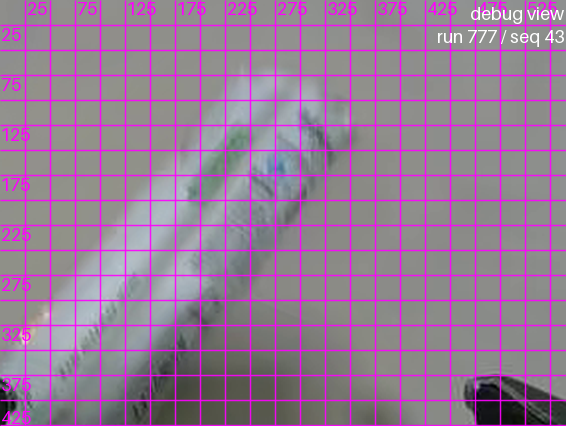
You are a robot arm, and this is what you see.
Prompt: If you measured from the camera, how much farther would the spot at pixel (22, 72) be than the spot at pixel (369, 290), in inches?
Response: 1.4 inches

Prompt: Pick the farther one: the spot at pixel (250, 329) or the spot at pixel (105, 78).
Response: The spot at pixel (105, 78)

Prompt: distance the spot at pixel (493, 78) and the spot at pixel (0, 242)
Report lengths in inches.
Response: 5.7 inches

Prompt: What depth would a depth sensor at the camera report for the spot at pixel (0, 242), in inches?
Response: 8.7 inches

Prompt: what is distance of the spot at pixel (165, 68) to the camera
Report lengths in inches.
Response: 9.5 inches

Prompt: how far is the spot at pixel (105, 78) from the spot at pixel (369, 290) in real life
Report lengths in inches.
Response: 4.0 inches

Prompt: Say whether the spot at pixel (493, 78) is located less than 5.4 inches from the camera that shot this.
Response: No

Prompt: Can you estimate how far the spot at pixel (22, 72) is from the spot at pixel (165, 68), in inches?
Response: 1.8 inches

